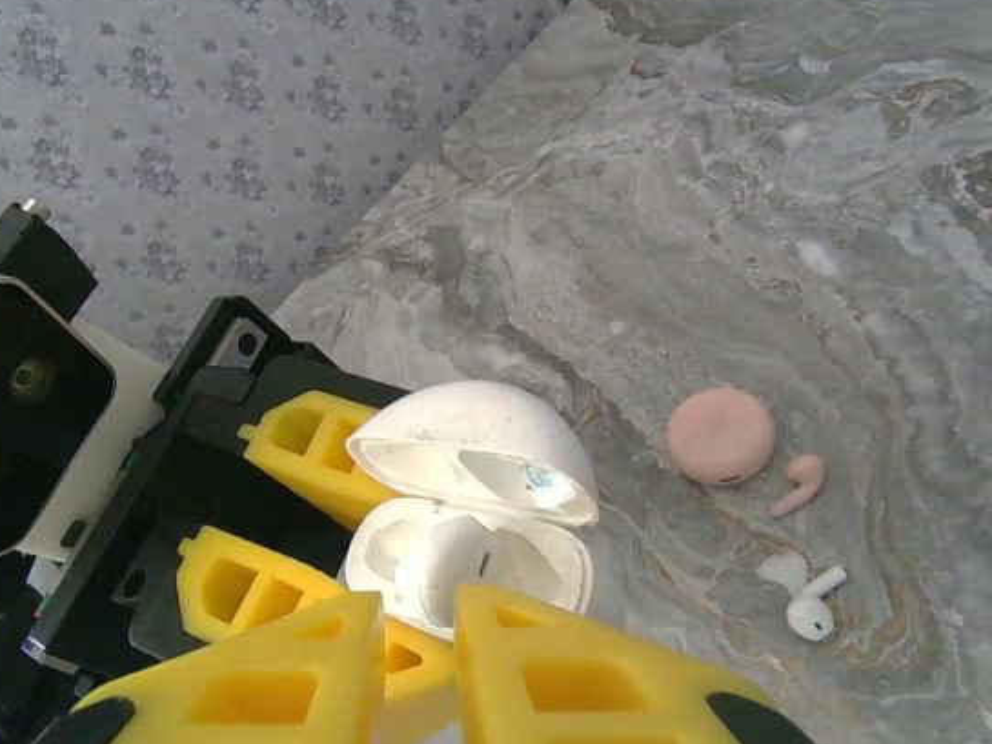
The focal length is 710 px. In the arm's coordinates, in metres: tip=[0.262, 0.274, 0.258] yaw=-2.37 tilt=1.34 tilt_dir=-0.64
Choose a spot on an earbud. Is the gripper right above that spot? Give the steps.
Earbud: pixel (803, 470)
Spot straight below the gripper: below the picture
Gap right in the picture ≈ 0.058 m
Gap up in the picture ≈ 0.150 m
Picture right, in the arm's axes = (cos(yaw), sin(yaw)) = (cos(-2.37), sin(-2.37)) = (-0.717, -0.697)
Picture up, in the arm's axes = (-sin(yaw), cos(yaw)) = (0.697, -0.717)
Move = gap right × picture right + gap up × picture up = 0.058 × (-0.717, -0.697) + 0.150 × (0.697, -0.717) = (0.063, -0.148) m
New position = tip + move = (0.262, 0.274) + (0.063, -0.148) = (0.325, 0.126) m
Length of the move = √(0.063² + (-0.148)²) = 0.161 m
Lined up (within 0.02 m)? 0.161 ≥ 0.02, so no
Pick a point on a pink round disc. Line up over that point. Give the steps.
Pink round disc: pixel (719, 437)
Spot straight below the gripper: below the picture
Gap right in the picture ≈ 0.032 m
Gap up in the picture ≈ 0.175 m
Picture right, in the arm's axes = (cos(yaw), sin(yaw)) = (cos(-2.37), sin(-2.37)) = (-0.717, -0.697)
Picture up, in the arm's axes = (-sin(yaw), cos(yaw)) = (0.697, -0.717)
Move = gap right × picture right + gap up × picture up = 0.032 × (-0.717, -0.697) + 0.175 × (0.697, -0.717) = (0.099, -0.148) m
New position = tip + move = (0.262, 0.274) + (0.099, -0.148) = (0.361, 0.126) m
Length of the move = √(0.099² + (-0.148)²) = 0.178 m
Lined up already (within 0.02 m)? 0.178 ≥ 0.02, so no
